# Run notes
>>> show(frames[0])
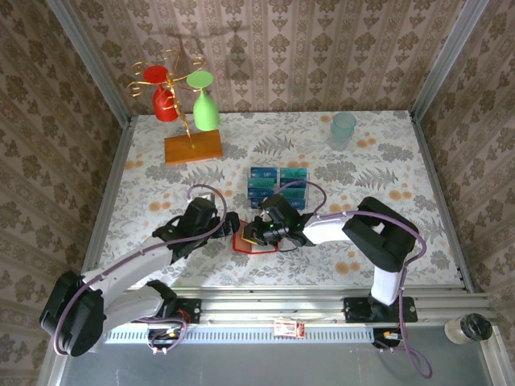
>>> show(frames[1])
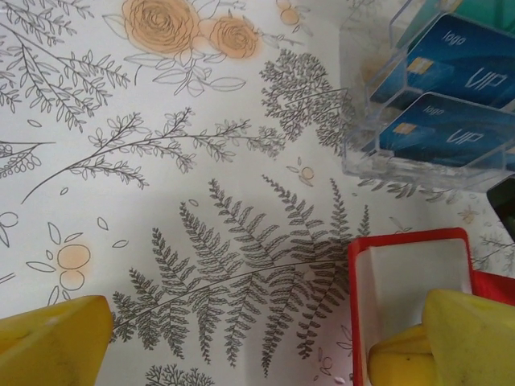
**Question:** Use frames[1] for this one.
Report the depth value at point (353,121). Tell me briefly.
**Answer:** About 7.9 inches from the camera.

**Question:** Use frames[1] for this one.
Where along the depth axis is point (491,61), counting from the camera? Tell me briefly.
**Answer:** 6.2 inches or so.

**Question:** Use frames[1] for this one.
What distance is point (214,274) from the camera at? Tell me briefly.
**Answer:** Roughly 6.2 inches.

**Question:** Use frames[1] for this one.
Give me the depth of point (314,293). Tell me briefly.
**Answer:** The depth is 6.8 inches.

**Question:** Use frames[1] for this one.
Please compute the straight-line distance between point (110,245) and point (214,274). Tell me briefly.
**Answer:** approx 2.0 inches

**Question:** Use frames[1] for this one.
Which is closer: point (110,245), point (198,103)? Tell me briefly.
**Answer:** The closer one is point (110,245).

